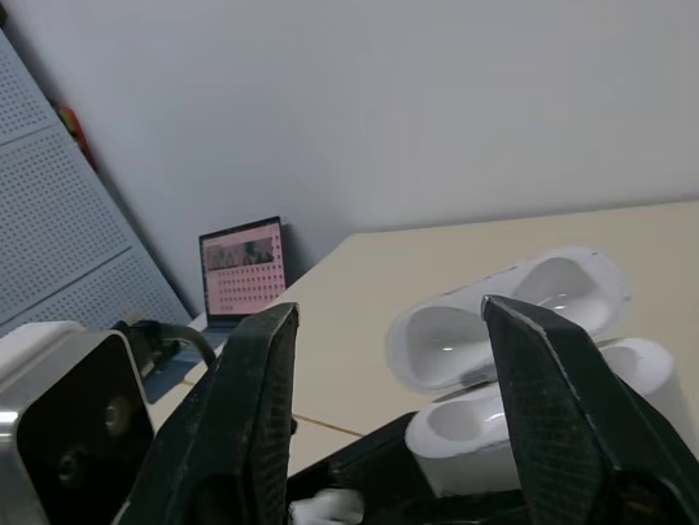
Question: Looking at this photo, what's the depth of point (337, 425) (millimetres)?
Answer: about 457 millimetres

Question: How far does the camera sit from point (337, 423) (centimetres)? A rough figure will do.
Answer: about 46 centimetres

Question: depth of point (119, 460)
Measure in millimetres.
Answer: about 120 millimetres

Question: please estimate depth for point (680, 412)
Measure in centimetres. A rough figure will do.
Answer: about 8 centimetres

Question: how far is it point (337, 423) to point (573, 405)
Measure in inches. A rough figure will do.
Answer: about 16 inches

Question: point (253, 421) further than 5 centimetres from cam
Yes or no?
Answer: yes

